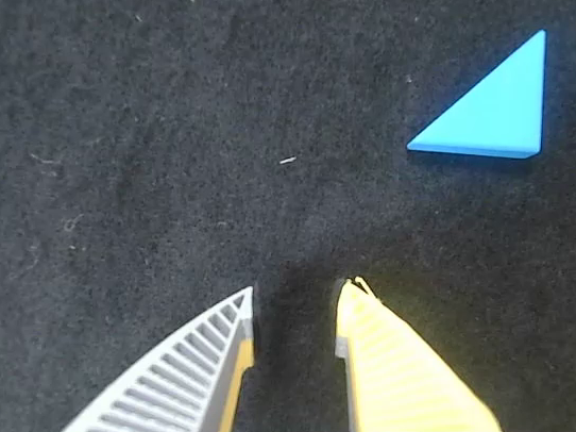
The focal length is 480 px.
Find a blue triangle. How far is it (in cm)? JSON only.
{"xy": [498, 112], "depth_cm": 12.7}
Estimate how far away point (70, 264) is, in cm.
13.2
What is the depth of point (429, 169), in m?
0.135
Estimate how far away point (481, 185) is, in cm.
13.6
